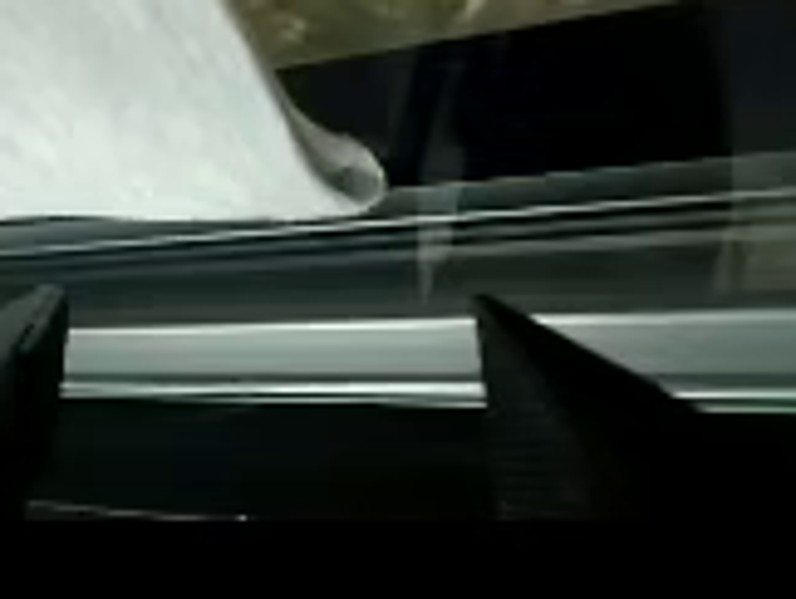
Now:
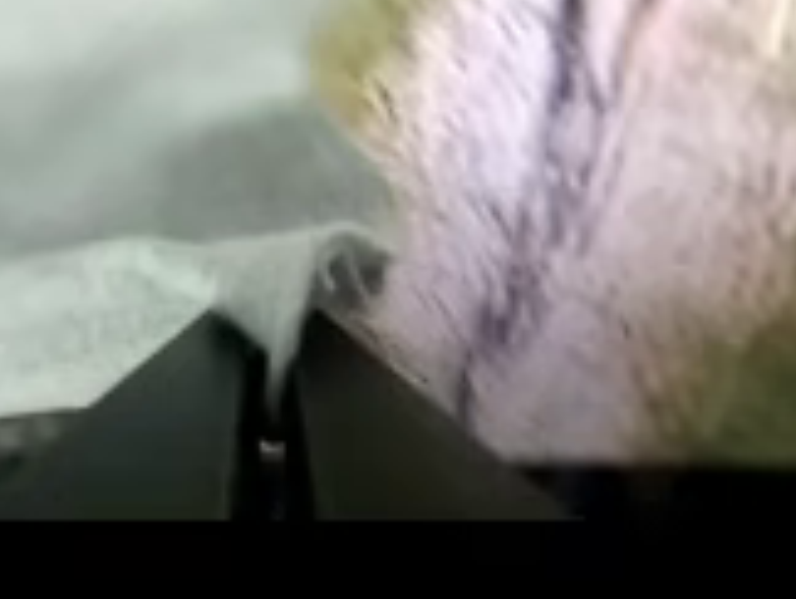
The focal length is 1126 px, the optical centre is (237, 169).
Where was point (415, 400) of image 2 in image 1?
on the gripper
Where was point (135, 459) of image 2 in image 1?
on the gripper
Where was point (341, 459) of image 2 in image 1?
on the gripper
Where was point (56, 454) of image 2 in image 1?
on the gripper
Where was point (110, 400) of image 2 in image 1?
on the gripper
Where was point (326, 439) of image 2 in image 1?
on the gripper
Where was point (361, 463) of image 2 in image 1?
on the gripper
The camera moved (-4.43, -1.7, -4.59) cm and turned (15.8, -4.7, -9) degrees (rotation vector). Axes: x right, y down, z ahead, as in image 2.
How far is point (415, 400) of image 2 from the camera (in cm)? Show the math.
Same point in image 1: it moves with the camera, so can't triangulate
Estimated depth ≈ 12.5 cm
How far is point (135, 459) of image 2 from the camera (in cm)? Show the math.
Same point in image 1: it moves with the camera, so can't triangulate
Estimated depth ≈ 10.8 cm
